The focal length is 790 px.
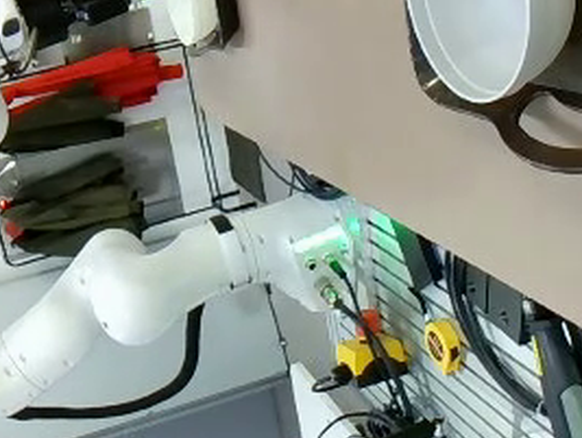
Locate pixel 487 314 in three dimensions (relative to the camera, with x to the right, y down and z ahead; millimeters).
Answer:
(208, 102, 820)

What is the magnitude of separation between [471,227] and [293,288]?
0.657m

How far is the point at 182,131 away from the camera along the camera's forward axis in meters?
4.496

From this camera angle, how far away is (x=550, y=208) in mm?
445

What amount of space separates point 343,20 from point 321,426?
2.980 feet

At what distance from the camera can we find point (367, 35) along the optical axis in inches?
24.36

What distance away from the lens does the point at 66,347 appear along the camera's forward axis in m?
1.061

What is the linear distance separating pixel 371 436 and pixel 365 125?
0.627m

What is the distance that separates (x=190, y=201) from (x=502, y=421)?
12.783 ft

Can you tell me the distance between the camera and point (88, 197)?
167.71 inches

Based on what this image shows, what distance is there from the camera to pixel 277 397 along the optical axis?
531.0 centimetres

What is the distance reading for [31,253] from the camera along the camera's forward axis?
414.0cm

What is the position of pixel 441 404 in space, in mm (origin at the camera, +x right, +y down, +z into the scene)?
(199, 247, 1019)

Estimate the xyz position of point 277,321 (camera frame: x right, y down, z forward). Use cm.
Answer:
(-8.9, 67.1, 516.5)

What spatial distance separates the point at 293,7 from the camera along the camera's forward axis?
751 mm

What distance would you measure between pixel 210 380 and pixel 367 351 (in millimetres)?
4187

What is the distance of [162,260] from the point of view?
1.093 metres
